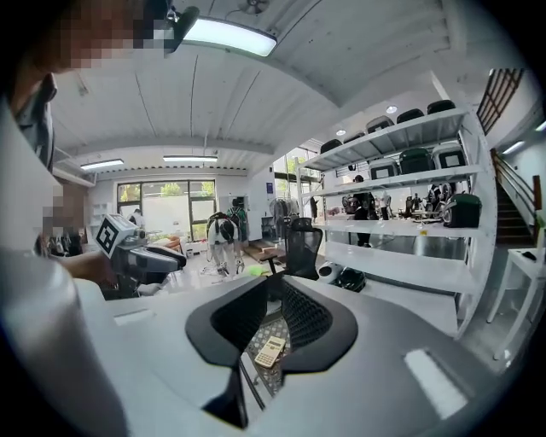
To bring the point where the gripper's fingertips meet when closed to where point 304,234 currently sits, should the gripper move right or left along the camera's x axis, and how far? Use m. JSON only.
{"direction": "right", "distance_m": 0.380}

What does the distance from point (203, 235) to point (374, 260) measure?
4578 millimetres

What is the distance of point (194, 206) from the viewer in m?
3.943

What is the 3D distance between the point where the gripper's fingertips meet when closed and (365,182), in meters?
1.252

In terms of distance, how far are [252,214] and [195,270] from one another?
2439 mm

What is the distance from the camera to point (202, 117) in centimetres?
161.9

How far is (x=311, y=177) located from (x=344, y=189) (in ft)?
19.527

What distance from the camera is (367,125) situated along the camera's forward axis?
1026 millimetres

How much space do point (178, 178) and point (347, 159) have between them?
15.154 feet

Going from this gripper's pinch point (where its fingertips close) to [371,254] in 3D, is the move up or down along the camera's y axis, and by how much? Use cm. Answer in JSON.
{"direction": "down", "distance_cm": 45.4}

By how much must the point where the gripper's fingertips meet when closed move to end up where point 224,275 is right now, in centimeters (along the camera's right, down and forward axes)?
(-86.1, 104.1, 191.0)

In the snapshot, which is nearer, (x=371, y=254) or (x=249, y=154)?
(x=371, y=254)

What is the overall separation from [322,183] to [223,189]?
328.6 cm

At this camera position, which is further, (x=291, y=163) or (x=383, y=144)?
(x=291, y=163)

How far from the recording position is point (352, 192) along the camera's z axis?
1.636 m

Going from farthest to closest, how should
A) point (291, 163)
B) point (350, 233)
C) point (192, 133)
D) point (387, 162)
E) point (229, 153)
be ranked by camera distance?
1. point (291, 163)
2. point (229, 153)
3. point (350, 233)
4. point (192, 133)
5. point (387, 162)

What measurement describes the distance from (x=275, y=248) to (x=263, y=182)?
2639mm

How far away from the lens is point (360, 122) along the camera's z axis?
424.8cm

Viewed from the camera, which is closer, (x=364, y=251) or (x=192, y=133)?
(x=364, y=251)

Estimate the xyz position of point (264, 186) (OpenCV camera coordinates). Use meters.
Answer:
(-0.377, -1.014, 4.897)

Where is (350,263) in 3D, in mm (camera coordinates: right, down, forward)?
(812, 546, 1206)

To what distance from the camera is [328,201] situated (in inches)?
262.21

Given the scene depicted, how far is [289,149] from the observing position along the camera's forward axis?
108.34 inches

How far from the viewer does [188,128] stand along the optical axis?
5.845 feet

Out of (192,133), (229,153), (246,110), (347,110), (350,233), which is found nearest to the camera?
(347,110)

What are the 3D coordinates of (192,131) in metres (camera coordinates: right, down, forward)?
(-1.529, -1.501, 1.906)

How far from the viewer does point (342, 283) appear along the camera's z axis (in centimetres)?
132.7
